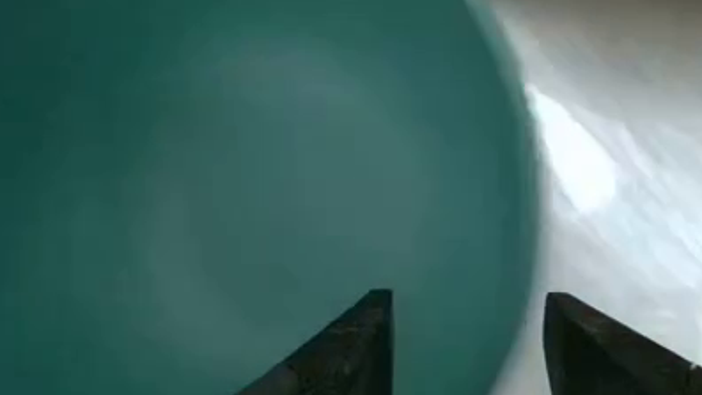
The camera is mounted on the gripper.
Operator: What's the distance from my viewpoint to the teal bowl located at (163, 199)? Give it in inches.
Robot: 7.2 inches.
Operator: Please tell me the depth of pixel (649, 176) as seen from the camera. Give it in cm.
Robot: 15.9 centimeters.
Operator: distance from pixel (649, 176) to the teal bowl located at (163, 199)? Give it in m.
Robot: 0.146 meters.
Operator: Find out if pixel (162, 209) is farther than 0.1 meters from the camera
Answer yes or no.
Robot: Yes.
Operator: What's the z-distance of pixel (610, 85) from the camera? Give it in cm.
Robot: 16.5 centimeters.
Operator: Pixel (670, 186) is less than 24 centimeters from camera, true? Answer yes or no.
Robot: Yes.
